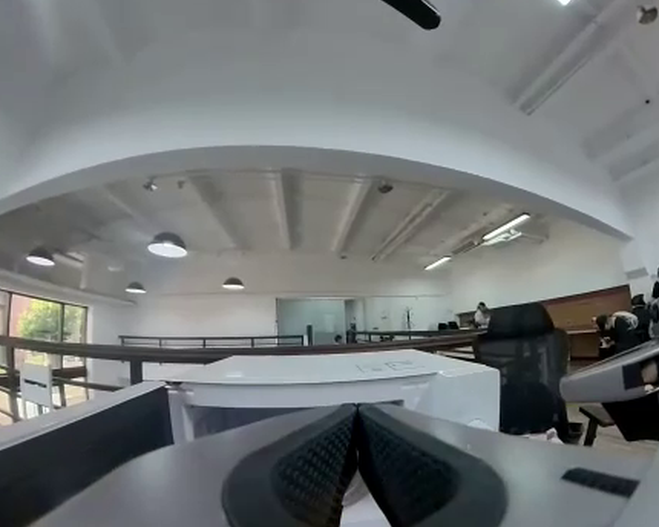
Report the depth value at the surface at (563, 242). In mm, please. Roughly 3279 mm from the viewpoint.
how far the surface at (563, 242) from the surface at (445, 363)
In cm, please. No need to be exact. Somewhere around 535 cm.
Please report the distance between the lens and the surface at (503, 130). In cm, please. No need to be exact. Close to 177 cm.
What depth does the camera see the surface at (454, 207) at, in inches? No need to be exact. Depth: 149 in.
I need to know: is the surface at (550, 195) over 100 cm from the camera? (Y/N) Y.
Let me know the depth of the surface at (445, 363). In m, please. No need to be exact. Somewhere near 0.30 m.
